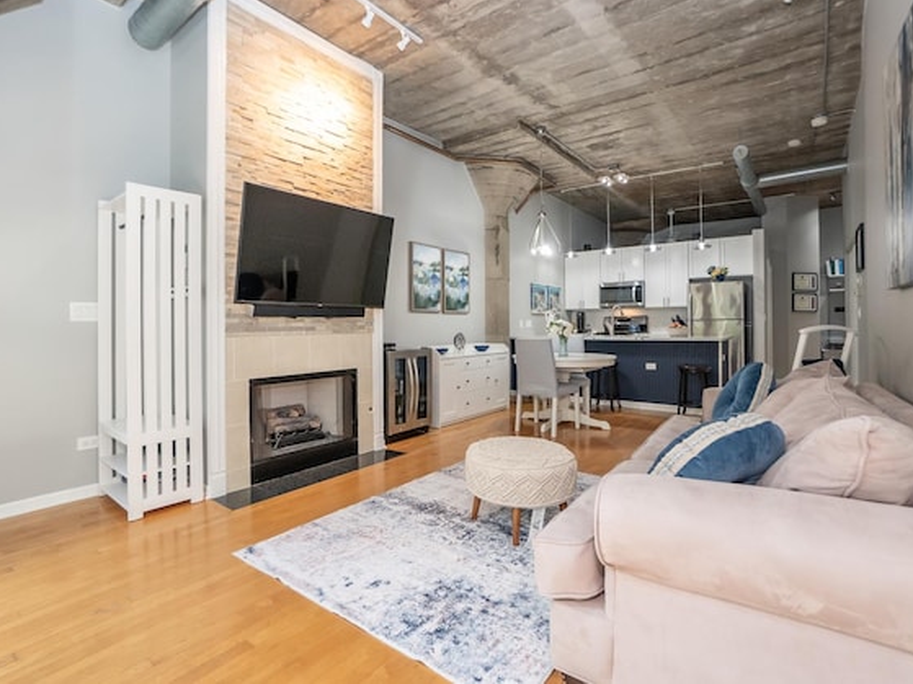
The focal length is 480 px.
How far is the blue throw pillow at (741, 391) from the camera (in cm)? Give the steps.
Opposite edges: (713, 421), (768, 366)
Actual size: about 40.6 cm
Size in the image = sqrt((768 - 713)^2 + (421 - 366)^2) = 78 px
Distance from the camera = focal length * actual size / size in the image = 480 * 40.6 / 78 = 249.8 cm
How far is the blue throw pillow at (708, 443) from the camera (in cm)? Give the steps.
Opposite edges: (663, 448), (782, 455)
Actual size: about 33.7 cm
Size in the image = sqrt((782 - 663)^2 + (455 - 448)^2) = 119 px
Distance from the camera = focal length * actual size / size in the image = 480 * 33.7 / 119 = 135.9 cm
